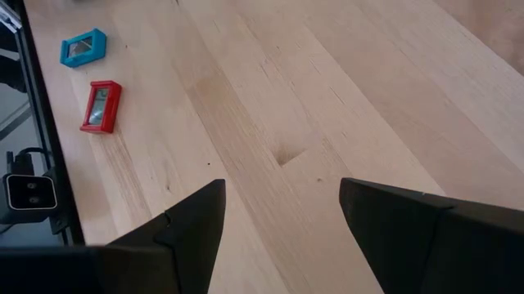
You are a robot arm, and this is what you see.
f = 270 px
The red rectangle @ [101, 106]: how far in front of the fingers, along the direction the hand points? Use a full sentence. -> Depth-wise, along the approach, the red rectangle @ [101, 106] lies in front of the fingers by 8.6 in.
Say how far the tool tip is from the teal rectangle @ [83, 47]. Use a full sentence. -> The teal rectangle @ [83, 47] lies roughly 14.9 in from the fingertips.
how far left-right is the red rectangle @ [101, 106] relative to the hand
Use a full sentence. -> With respect to the gripper tips, the lateral displacement of the red rectangle @ [101, 106] is 8.0 in to the left.
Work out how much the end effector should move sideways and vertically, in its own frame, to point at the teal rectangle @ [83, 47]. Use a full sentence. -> To line the gripper up with the teal rectangle @ [83, 47] in its own frame, it should move 9.8 in to the left and 2.2 in up.
